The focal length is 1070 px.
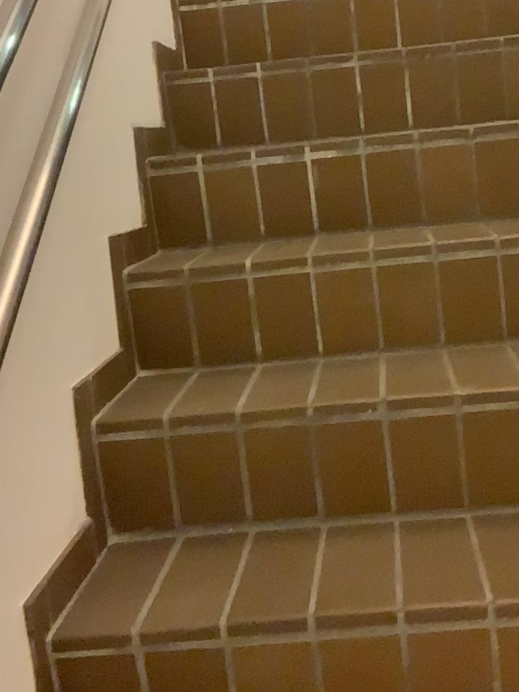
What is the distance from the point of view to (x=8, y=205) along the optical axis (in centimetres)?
125

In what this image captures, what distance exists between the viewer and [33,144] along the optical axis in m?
1.37

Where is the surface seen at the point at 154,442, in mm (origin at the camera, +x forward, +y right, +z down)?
(1604, -151, 138)

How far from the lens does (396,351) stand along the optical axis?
177cm

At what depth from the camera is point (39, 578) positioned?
4.44ft

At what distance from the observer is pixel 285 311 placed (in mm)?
1830

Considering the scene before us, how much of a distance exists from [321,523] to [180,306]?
0.47 meters

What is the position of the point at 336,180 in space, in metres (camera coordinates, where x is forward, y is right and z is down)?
(2.06, 0.15, -0.32)

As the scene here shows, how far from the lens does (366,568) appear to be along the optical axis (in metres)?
1.39

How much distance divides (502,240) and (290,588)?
72 cm

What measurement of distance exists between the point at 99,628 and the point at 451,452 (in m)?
0.53

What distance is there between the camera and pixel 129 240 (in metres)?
1.90

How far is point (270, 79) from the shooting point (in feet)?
7.60

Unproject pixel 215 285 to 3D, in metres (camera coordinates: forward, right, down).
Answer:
(1.84, -0.08, -0.10)

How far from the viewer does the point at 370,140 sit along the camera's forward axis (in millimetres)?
2102
